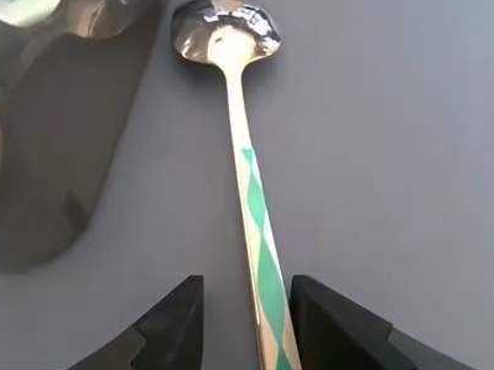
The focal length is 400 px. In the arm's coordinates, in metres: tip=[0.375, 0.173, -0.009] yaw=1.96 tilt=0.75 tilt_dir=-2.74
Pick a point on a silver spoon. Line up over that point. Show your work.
Silver spoon: at (247, 192)
Where the gripper would land: (245, 291)
Offset right in the picture ~ 0.001 m
Offset up in the picture ~ 0.023 m
Picture right, in the arm's axes = (cos(yaw), sin(yaw)) = (cos(1.96), sin(1.96)) = (-0.379, 0.925)
Picture up, in the arm's axes = (-sin(yaw), cos(yaw)) = (-0.925, -0.379)
Move = offset right * picture right + offset up * picture up = 0.001 * (-0.379, 0.925) + 0.023 * (-0.925, -0.379) = (-0.022, -0.008) m
Target = tip + move = (0.375, 0.173) + (-0.022, -0.008) = (0.353, 0.165) m
Length of the move = sqrt((-0.022)**2 + (-0.008)**2) = 0.023 m
Lined up to begin with (within 0.02 m)? 0.023 >= 0.02, so no
